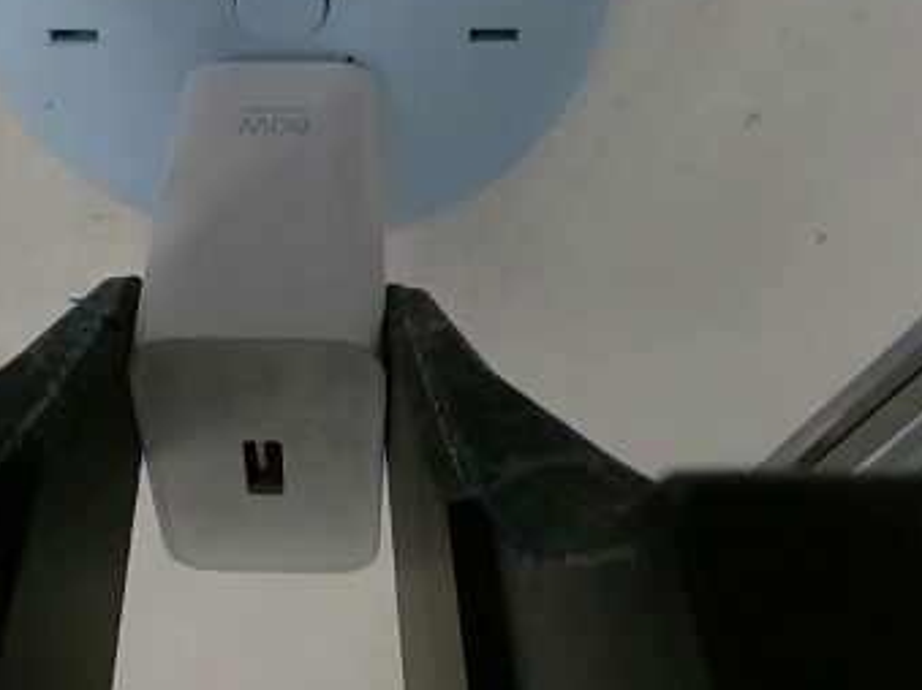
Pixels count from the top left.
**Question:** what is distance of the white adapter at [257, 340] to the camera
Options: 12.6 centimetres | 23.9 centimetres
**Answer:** 12.6 centimetres

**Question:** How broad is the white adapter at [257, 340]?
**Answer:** 2.9 centimetres

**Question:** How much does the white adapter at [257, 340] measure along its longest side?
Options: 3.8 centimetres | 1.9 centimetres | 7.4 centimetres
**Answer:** 7.4 centimetres

